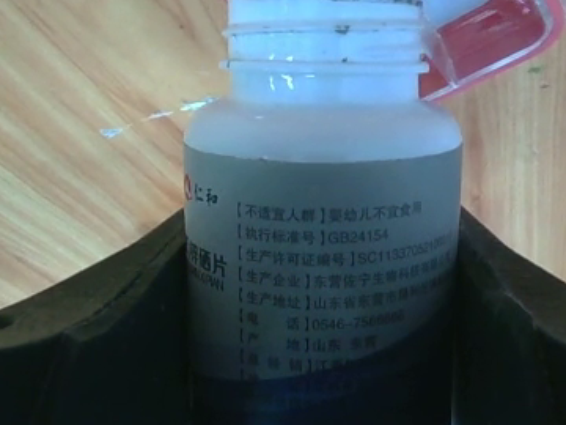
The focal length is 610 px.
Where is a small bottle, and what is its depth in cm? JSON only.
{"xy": [321, 173], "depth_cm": 8.9}
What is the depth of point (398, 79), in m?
0.099
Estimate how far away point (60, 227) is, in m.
0.228
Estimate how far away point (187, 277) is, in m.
0.110
